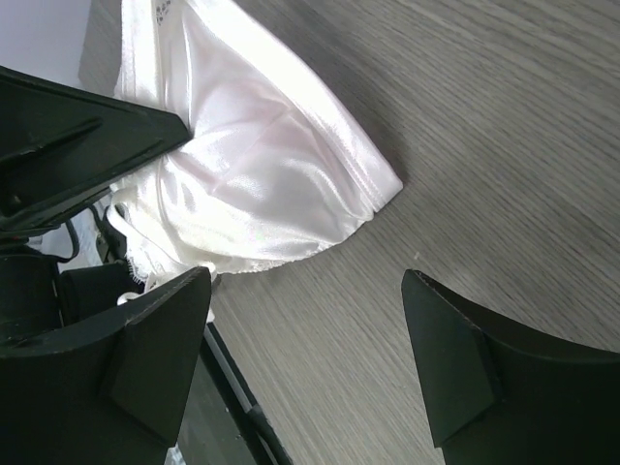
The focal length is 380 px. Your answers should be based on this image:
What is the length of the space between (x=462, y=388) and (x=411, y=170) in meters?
0.12

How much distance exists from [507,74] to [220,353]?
282 millimetres

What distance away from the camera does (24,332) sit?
0.28m

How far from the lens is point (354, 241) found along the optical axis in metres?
0.21

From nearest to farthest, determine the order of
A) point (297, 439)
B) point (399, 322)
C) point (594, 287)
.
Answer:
point (594, 287) → point (399, 322) → point (297, 439)

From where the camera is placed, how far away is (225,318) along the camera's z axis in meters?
0.30

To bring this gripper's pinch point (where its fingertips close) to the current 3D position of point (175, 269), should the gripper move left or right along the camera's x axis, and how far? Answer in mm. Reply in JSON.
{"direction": "left", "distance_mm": 64}

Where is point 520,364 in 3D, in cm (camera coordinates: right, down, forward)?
(3.7, 2.3, 6.6)

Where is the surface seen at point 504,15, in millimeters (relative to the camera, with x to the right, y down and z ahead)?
(78, -87, 151)

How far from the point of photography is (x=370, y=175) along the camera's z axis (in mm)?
176

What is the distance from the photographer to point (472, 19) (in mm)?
159

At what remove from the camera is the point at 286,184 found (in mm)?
169

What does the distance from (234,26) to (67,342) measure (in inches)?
5.78

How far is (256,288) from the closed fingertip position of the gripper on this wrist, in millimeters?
130

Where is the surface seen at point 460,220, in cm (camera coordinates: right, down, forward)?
(6.7, -0.5, 17.0)

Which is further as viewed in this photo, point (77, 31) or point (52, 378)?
point (77, 31)

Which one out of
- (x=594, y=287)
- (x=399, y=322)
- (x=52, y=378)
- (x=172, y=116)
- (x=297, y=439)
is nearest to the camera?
(x=52, y=378)

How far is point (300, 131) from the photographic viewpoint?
170mm

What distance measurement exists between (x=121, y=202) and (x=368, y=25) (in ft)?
0.50

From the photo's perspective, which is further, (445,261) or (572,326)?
(445,261)

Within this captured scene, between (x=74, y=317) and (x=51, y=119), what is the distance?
0.22m

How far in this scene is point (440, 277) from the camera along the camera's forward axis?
0.18 meters

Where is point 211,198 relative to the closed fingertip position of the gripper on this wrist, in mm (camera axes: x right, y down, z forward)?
(-41, -33, 18)

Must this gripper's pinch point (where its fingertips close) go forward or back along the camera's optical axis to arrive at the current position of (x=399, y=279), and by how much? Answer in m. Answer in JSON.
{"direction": "forward", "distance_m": 0.044}

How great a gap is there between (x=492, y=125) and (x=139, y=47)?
6.13 inches

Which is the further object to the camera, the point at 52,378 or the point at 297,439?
the point at 297,439

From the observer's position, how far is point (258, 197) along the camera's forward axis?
167 mm
